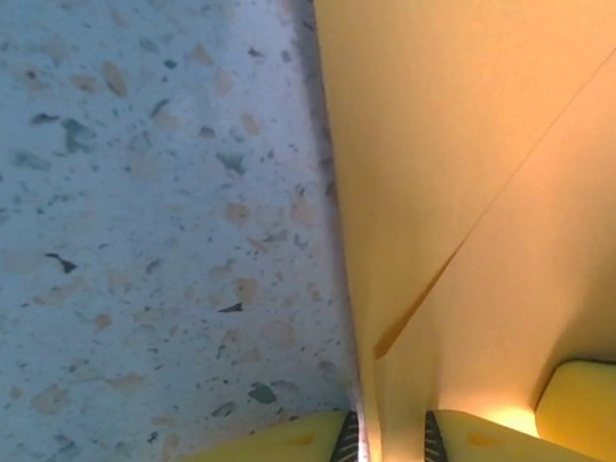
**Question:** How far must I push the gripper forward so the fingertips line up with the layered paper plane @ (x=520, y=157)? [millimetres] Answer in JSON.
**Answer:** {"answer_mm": 9}

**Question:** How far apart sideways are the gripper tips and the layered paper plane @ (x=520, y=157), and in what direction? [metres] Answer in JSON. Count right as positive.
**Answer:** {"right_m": 0.02}

